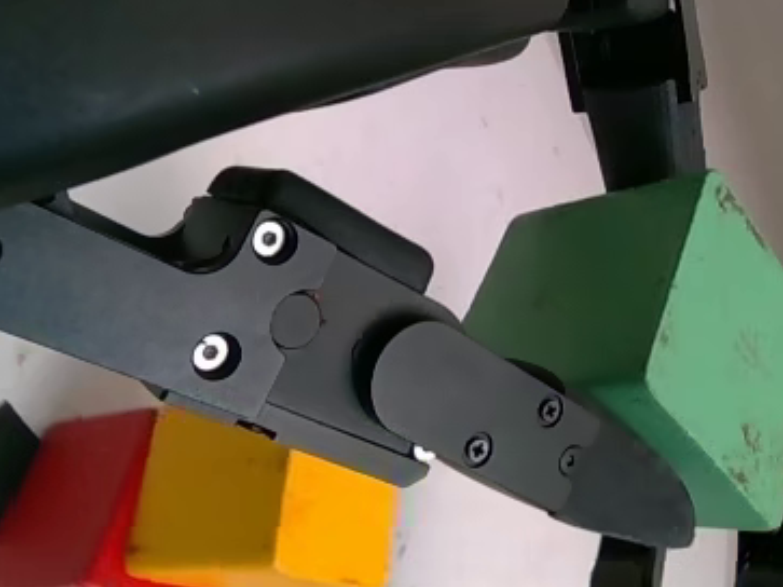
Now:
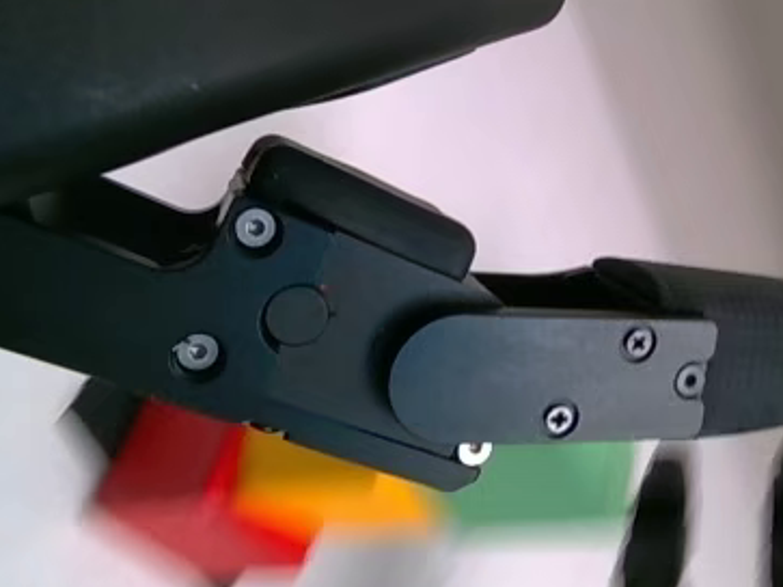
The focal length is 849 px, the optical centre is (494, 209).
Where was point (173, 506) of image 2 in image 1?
out of view
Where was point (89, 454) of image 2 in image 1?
out of view
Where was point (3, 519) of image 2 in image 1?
out of view
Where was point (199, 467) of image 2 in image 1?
[86, 548]
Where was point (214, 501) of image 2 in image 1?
out of view
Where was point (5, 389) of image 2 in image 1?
out of view
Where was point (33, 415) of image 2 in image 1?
out of view
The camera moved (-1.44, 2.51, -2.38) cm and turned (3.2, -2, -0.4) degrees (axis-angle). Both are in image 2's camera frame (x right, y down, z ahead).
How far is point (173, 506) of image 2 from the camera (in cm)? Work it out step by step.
Same point in image 1: out of view, so can't triangulate
Depth by eye ≈ 23.3 cm
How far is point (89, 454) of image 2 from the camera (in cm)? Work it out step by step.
Same point in image 1: out of view, so can't triangulate
Depth by eye ≈ 24.5 cm
